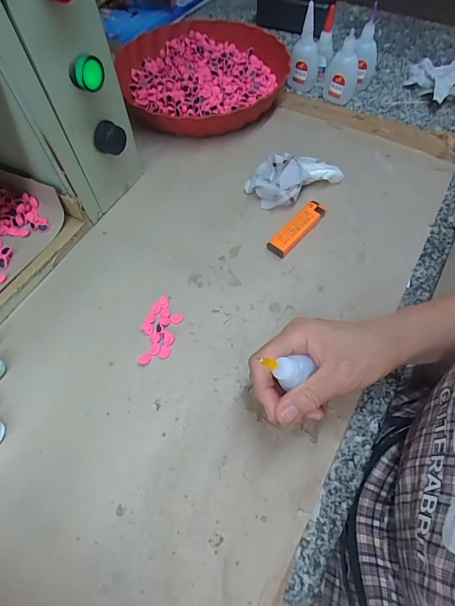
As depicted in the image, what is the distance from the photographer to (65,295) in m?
0.374

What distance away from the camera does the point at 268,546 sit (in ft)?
0.861

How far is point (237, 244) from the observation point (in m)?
0.395

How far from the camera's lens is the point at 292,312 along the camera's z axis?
1.167 ft

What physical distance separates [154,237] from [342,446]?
0.940 feet

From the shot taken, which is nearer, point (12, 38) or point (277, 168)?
point (12, 38)

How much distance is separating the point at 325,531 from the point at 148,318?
232 millimetres

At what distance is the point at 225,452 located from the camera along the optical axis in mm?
290

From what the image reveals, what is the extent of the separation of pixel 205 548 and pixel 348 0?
0.914 metres

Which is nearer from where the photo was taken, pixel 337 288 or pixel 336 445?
pixel 336 445

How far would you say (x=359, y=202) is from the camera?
426 mm

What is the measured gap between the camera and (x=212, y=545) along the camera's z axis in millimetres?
259

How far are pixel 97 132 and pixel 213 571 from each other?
400 mm

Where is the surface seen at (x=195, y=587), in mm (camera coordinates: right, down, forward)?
(-22, 197, 248)

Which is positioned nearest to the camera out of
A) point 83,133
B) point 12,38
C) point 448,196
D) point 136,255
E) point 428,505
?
point 428,505

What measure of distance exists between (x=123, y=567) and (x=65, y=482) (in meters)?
0.077

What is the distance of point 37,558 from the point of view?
26.5 centimetres

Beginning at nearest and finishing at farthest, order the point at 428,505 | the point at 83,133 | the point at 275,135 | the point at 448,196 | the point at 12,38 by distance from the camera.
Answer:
the point at 428,505 < the point at 12,38 < the point at 83,133 < the point at 448,196 < the point at 275,135

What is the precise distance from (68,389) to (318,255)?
11.03 inches

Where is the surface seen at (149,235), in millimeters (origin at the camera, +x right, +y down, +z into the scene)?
(-90, -78, 411)

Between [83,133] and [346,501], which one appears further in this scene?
[83,133]

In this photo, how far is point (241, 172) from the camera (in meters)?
0.462

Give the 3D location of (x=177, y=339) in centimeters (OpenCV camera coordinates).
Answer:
(-4.7, 3.5, 33.8)
